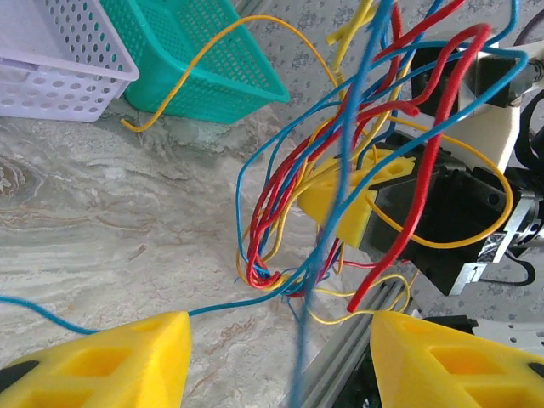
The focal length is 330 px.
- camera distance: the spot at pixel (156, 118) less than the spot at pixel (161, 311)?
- no
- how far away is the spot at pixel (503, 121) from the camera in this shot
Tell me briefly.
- Roughly 172 mm.
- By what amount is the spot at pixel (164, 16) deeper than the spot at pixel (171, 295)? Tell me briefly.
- 300 mm behind.
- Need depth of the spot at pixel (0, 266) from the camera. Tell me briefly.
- 232 mm, roughly.
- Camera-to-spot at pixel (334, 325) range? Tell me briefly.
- Approximately 469 mm.
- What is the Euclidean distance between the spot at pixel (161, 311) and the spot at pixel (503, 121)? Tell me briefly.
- 291 mm
